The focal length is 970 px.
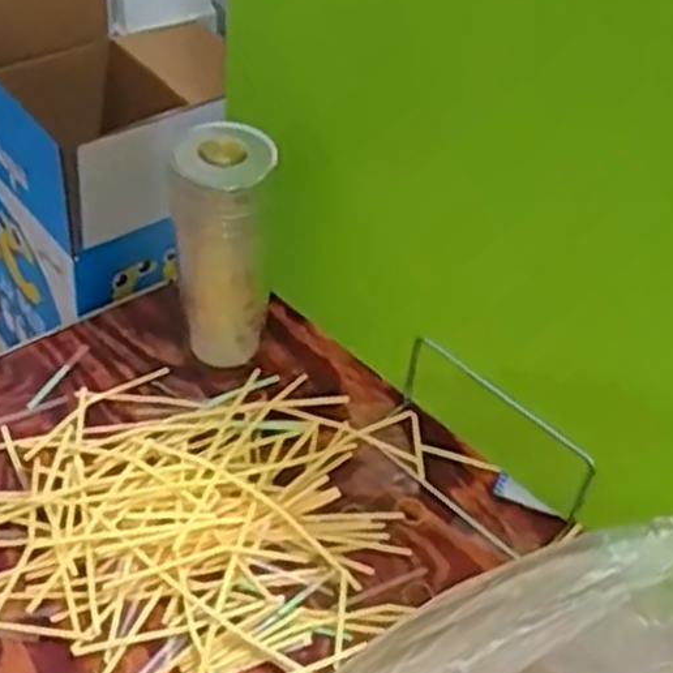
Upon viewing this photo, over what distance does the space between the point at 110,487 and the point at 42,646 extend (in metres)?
0.103

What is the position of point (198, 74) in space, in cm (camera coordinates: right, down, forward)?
(-15.4, -29.3, 108.6)

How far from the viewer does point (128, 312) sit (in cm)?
76.3

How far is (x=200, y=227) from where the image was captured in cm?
61.6

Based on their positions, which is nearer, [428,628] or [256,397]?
[428,628]

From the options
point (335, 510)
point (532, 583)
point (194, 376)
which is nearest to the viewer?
point (532, 583)

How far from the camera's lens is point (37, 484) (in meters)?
0.641

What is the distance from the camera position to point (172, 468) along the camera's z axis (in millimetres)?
638

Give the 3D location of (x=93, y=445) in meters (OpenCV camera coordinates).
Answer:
(-0.164, 0.074, 0.662)

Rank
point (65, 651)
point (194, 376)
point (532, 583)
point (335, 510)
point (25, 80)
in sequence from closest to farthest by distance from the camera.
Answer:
point (532, 583) → point (65, 651) → point (335, 510) → point (194, 376) → point (25, 80)

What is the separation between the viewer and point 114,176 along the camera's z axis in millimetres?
733

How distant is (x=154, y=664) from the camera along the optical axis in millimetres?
566

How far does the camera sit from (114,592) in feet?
1.951

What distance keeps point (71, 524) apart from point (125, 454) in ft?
0.196

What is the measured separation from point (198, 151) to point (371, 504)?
0.256 meters

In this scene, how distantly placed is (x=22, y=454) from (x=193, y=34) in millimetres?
567

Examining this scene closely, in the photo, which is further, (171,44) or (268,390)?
(171,44)

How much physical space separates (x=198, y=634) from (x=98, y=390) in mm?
211

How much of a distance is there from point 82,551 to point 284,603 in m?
0.129

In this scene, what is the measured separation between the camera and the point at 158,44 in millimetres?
1046

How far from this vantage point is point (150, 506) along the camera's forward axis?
618 mm

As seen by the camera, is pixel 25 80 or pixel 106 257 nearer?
pixel 106 257

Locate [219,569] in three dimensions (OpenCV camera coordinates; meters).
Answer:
(-0.072, 0.143, 0.604)
